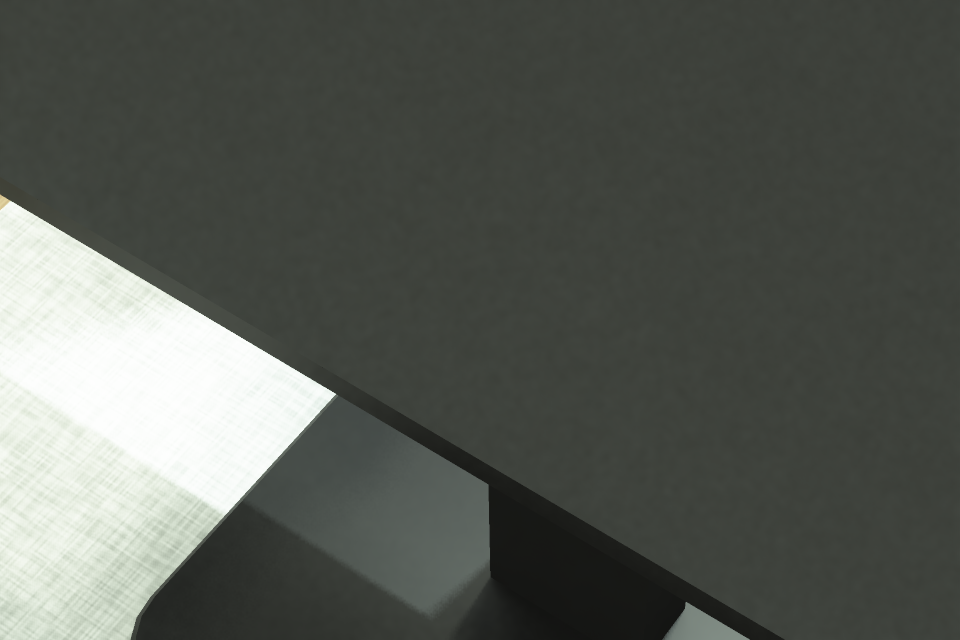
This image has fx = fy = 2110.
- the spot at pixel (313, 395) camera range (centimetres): 70.6
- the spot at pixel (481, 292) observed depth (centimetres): 51.8
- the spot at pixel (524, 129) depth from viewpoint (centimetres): 46.0
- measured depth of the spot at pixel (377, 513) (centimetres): 66.6
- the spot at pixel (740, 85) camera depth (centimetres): 40.6
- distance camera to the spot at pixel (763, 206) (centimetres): 42.8
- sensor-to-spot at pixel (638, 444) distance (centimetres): 52.2
